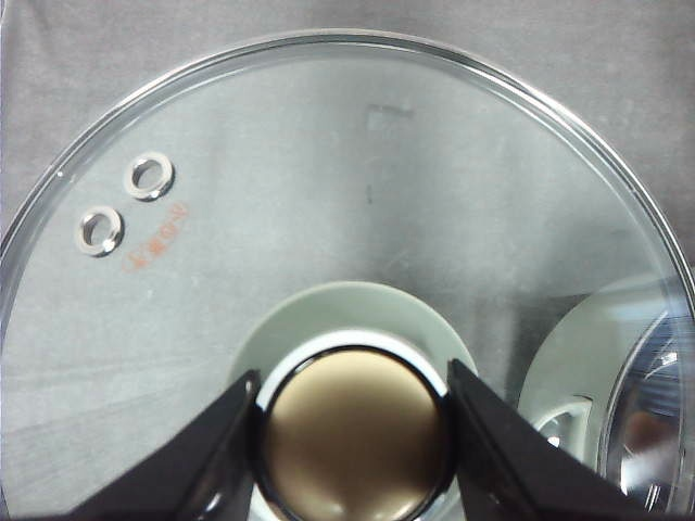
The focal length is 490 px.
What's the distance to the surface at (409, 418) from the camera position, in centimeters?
Roughly 10 centimeters from the viewpoint.
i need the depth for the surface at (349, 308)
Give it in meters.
About 0.13 meters from the camera.
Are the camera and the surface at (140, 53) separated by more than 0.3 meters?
Yes
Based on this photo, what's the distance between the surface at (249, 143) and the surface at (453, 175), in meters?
approx 0.17 meters
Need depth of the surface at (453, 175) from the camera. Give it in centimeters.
Depth: 42 centimeters.
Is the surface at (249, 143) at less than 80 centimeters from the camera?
Yes
